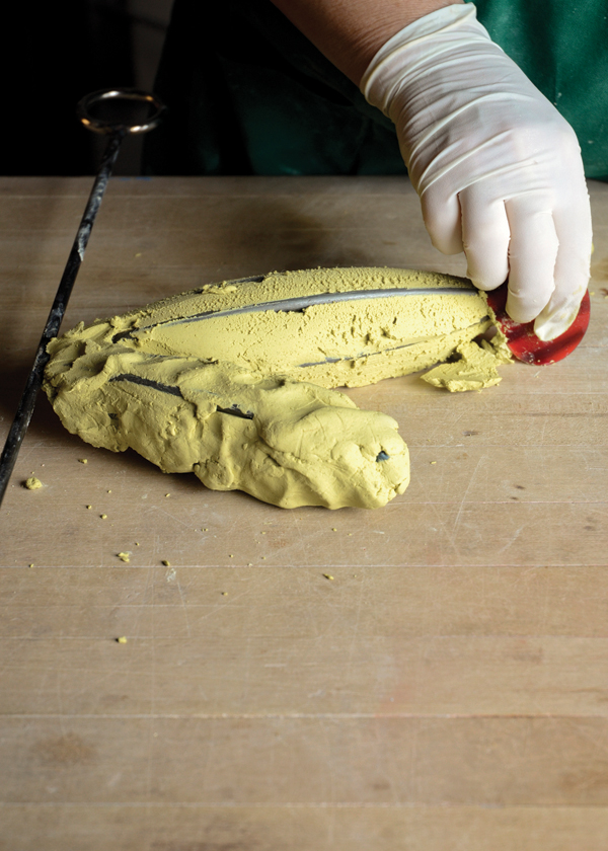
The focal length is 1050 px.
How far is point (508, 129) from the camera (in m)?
0.53
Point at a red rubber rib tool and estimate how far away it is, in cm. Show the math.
Pixel: (529, 338)
Edges: (497, 321), (578, 343)
Apparent size = √((578 − 497)² + (343 − 321)²) = 84 px
True size ≈ 4.5 cm
Depth = focal length × true size ÷ apparent size = 1050 × 4.5 ÷ 84 = 56.2 cm
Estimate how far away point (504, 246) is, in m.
0.53
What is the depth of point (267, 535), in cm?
48.3
